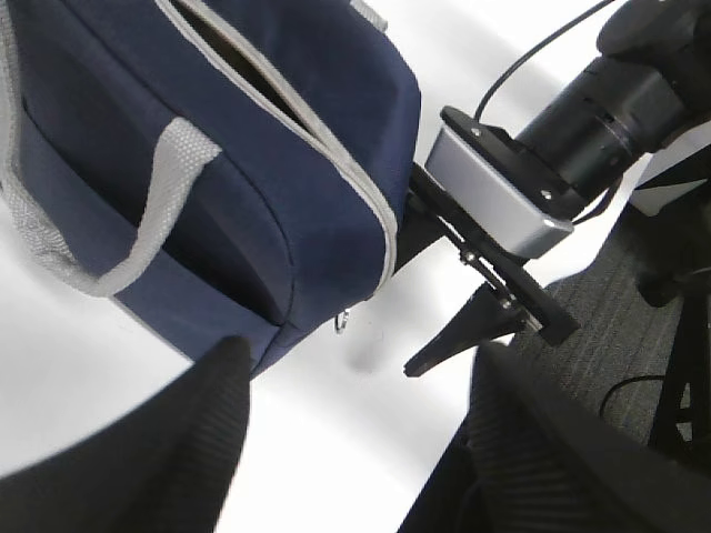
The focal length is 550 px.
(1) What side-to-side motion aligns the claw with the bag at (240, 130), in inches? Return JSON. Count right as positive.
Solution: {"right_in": -1.8}
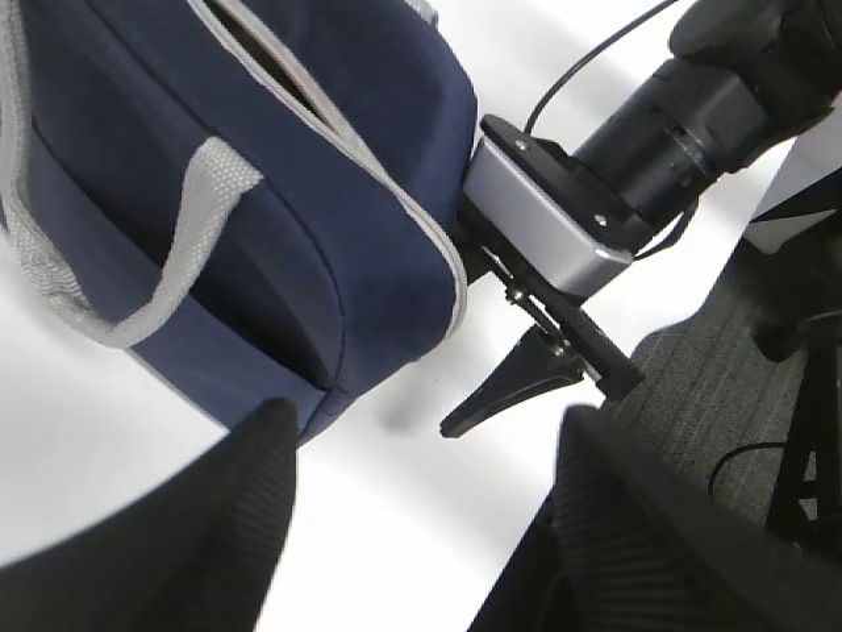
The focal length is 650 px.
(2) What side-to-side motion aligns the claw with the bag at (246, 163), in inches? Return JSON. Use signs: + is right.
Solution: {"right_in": -2.2}
